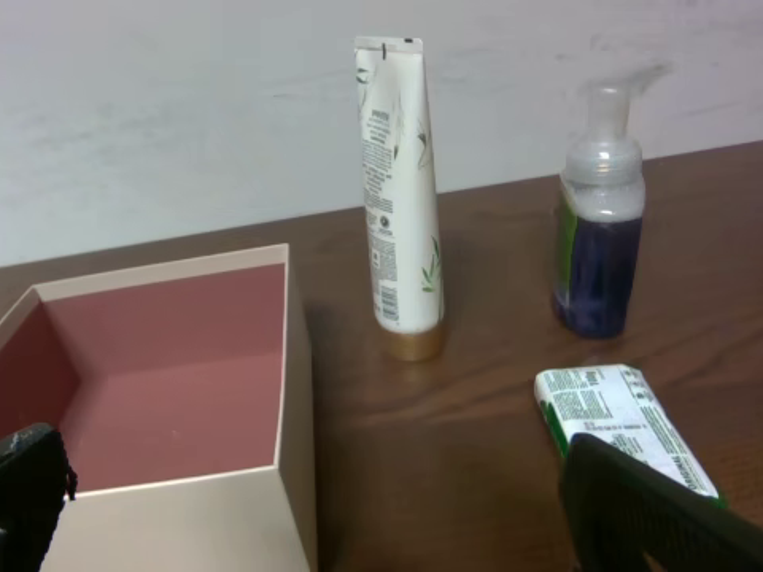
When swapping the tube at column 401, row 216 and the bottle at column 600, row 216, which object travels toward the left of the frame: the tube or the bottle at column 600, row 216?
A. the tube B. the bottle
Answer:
B
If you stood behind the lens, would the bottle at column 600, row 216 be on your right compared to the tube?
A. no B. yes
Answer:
B
